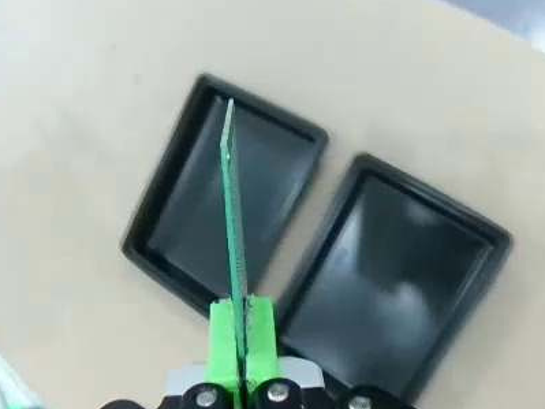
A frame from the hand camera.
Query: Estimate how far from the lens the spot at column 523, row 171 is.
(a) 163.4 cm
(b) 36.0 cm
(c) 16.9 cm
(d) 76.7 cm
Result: b
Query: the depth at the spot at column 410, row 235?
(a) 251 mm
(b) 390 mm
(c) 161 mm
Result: b
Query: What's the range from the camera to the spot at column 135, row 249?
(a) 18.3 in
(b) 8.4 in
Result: a
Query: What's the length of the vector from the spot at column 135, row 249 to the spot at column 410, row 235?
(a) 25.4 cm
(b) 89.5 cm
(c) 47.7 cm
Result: a
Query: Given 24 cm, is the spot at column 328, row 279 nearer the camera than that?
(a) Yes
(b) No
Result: b
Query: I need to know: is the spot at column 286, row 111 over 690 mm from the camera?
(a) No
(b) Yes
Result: a
